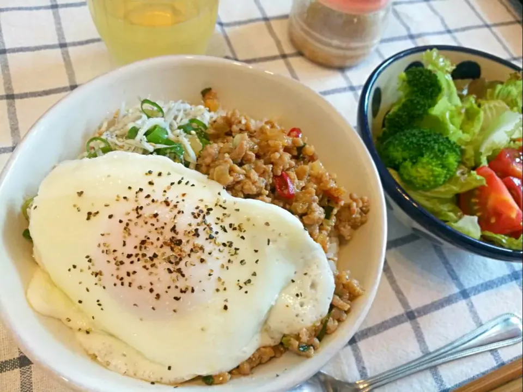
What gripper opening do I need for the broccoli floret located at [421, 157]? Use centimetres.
Somewhere near 3.9 centimeters.
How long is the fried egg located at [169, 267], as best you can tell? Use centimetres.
11.5 centimeters.
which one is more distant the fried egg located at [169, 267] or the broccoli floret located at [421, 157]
Probably the broccoli floret.
